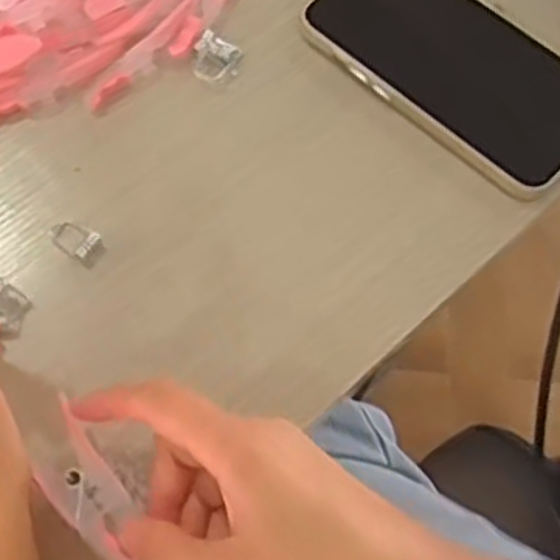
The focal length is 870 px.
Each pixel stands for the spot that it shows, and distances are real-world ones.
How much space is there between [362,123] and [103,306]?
14.9 centimetres

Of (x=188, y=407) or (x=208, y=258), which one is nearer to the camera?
(x=188, y=407)

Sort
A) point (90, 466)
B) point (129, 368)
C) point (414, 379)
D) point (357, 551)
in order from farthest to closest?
point (414, 379), point (129, 368), point (90, 466), point (357, 551)

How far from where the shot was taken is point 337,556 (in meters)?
0.29

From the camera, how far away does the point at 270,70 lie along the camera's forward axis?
42.6 centimetres

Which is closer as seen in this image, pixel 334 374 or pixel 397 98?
pixel 334 374

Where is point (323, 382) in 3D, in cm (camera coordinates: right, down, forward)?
(1.8, 4.3, 37.3)

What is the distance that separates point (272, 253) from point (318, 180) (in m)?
0.04

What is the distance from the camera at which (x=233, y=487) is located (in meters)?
0.29

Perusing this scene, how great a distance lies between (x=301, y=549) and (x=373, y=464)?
15.9 cm

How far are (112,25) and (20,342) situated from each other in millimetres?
164

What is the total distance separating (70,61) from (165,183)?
3.16 inches

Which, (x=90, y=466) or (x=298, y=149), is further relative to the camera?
(x=298, y=149)

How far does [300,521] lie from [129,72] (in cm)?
23.4

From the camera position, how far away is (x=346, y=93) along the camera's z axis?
1.381 ft

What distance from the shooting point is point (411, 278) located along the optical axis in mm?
397

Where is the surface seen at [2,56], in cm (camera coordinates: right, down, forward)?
(-13.0, -10.5, 39.6)

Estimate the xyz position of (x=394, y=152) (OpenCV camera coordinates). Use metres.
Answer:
(0.054, -0.060, 0.414)

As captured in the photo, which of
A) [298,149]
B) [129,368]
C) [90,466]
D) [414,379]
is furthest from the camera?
[414,379]

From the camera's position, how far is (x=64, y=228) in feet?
1.28

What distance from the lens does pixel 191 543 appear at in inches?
11.64

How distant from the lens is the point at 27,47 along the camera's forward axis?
1.304ft

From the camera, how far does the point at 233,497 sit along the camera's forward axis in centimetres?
29.4
